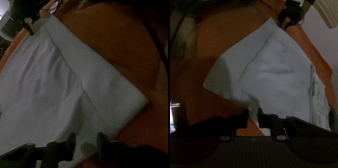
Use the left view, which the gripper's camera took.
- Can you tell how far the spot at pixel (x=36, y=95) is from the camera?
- Approx. 27.8 centimeters.
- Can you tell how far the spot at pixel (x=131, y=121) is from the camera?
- Approx. 15.5 centimeters.
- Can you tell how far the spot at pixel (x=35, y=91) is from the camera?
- Approx. 28.8 centimeters.
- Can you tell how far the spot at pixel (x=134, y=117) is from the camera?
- Approx. 15.4 centimeters.
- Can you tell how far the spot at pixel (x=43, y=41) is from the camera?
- Approx. 37.7 centimeters.
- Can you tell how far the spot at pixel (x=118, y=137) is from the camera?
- Approx. 15.4 centimeters.
